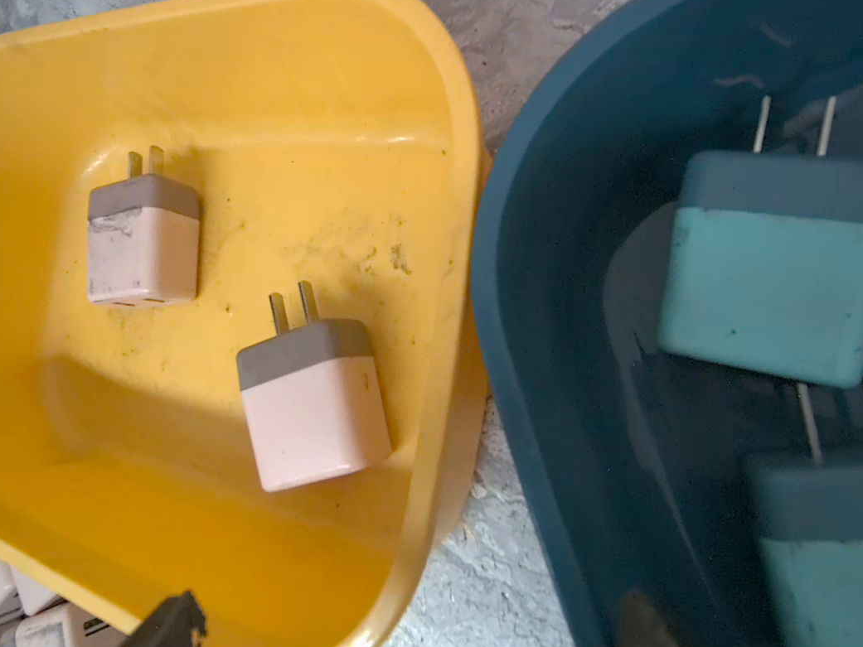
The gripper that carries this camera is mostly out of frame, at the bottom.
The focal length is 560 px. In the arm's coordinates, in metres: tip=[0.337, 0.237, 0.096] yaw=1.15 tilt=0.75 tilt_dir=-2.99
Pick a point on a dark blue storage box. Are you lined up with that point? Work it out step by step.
Dark blue storage box: pixel (549, 234)
Where the gripper would land if lowered vertically: (545, 536)
Gap right in the picture ≈ 0.014 m
Gap up in the picture ≈ 0.075 m
Picture right, in the arm's axes = (cos(yaw), sin(yaw)) = (cos(1.15), sin(1.15)) = (0.408, 0.913)
Picture up, in the arm's axes = (-sin(yaw), cos(yaw)) = (-0.913, 0.408)
Move = gap right × picture right + gap up × picture up = 0.014 × (0.408, 0.913) + 0.075 × (-0.913, 0.408) = (-0.063, 0.043) m
Target = tip + move = (0.337, 0.237) + (-0.063, 0.043) = (0.274, 0.280) m
Distance to move = √((-0.063)² + 0.043²) = 0.076 m
Lined up (within 0.02 m)? 0.076 ≥ 0.02, so no
